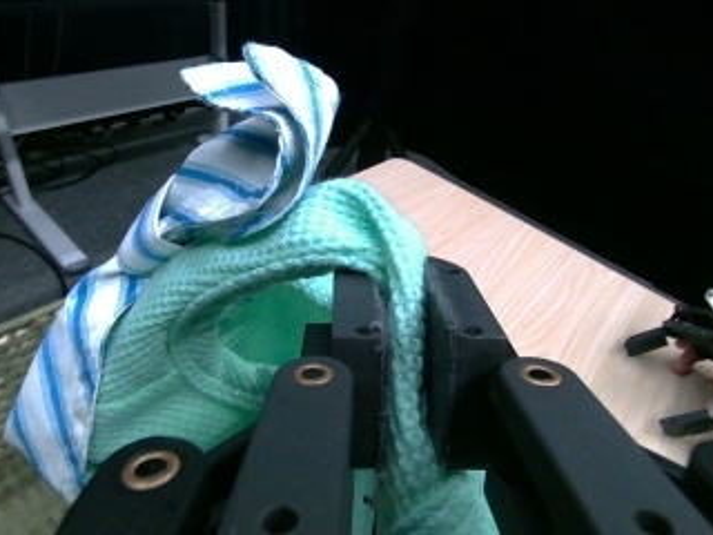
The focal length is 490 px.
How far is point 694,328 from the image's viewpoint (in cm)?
47.9

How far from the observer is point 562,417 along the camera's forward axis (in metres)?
0.063

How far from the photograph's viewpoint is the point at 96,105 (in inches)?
61.63

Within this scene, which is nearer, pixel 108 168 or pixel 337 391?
pixel 337 391

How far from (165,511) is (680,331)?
0.561 meters

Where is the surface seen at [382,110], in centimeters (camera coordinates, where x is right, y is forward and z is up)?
(8.3, 157.0, 51.0)

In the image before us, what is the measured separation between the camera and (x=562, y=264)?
0.632 meters

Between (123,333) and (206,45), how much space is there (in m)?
1.995

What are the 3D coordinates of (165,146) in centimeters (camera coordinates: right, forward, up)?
(-79.6, 201.1, 50.7)

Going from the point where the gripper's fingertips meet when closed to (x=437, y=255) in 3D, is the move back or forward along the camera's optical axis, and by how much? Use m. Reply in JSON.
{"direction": "forward", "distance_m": 0.491}

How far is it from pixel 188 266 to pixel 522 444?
7.7 centimetres

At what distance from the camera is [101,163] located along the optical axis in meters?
1.831

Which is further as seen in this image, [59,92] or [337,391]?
[59,92]

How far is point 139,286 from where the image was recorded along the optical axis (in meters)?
0.118

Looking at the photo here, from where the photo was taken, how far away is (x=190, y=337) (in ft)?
0.369

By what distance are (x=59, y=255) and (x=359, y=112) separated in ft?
3.424

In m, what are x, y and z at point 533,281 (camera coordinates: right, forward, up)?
(0.217, 0.593, -0.018)

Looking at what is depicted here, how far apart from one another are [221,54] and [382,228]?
1870 millimetres

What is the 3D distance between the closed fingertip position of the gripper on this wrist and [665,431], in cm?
45.4

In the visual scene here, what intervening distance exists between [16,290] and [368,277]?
1491 mm

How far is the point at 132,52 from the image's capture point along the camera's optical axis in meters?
1.667

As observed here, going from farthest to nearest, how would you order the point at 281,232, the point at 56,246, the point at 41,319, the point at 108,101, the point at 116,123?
the point at 116,123 > the point at 108,101 > the point at 56,246 > the point at 41,319 > the point at 281,232

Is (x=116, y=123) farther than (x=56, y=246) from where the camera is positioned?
Yes

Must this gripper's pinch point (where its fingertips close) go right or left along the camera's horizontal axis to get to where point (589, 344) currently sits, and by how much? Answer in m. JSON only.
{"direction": "right", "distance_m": 0.244}

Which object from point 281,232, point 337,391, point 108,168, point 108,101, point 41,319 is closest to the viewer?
point 337,391

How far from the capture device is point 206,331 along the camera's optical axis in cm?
11.5

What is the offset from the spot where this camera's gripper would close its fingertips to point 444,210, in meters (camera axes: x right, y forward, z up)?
(0.115, 0.569, 0.087)
